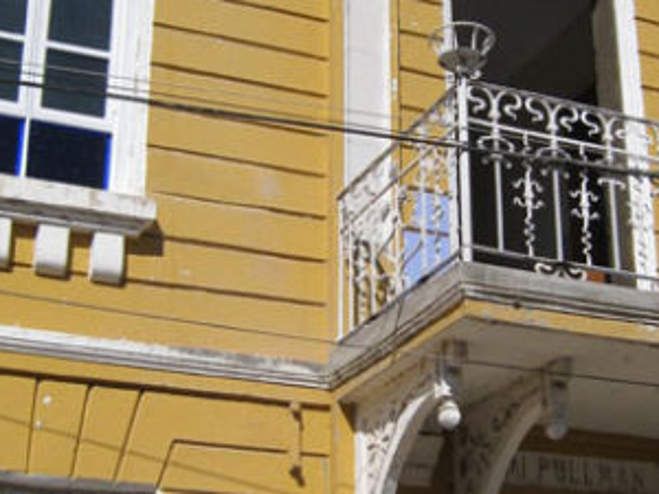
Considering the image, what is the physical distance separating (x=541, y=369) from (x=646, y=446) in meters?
1.76

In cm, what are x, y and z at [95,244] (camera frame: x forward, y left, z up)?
(833, 131, 1)

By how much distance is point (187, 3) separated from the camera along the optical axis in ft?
30.1

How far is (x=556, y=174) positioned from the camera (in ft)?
25.9

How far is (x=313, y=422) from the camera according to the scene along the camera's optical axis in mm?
8516

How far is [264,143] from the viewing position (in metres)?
9.02

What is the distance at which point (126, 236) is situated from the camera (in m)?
8.41

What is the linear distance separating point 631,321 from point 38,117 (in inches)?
144

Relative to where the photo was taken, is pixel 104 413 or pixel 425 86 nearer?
pixel 104 413

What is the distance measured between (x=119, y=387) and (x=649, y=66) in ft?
14.8

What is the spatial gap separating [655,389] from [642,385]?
0.42ft

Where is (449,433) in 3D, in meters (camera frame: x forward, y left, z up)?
(8.57, -0.70, -1.09)

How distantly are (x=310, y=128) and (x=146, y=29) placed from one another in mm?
1172

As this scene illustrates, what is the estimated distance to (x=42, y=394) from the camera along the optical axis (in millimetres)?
7982

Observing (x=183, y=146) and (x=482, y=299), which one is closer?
(x=482, y=299)

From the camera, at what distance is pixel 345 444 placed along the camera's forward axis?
8.49m

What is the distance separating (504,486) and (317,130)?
2472 mm

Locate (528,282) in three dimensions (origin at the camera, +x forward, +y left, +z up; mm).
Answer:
(7335, -993, -176)

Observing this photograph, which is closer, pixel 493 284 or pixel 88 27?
pixel 493 284

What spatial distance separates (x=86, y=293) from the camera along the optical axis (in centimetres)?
827

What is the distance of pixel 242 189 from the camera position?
8859 mm
